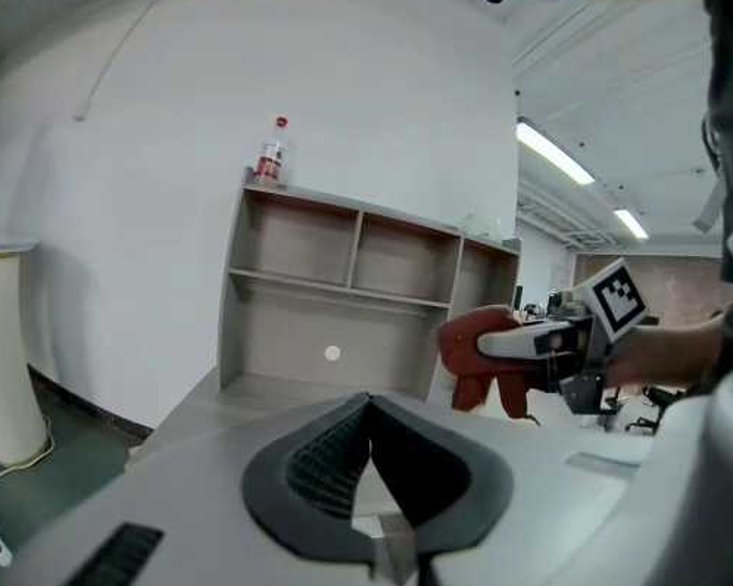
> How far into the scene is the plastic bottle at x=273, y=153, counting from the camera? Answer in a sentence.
It's roughly 20.1 in from the lens.
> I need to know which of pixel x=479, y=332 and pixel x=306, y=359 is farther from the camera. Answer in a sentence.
Pixel x=306, y=359 is the farther one.
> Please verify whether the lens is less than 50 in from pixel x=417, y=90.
yep
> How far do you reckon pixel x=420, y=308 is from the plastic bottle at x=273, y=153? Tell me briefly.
Roughly 26.1 in.
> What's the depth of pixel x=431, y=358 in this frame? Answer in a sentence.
The camera is 27.0 in from pixel x=431, y=358.
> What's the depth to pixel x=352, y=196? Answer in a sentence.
That's 26.6 in.
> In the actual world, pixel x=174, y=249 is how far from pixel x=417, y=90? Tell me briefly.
41.5 in or so.
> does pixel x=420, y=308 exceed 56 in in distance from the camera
nope
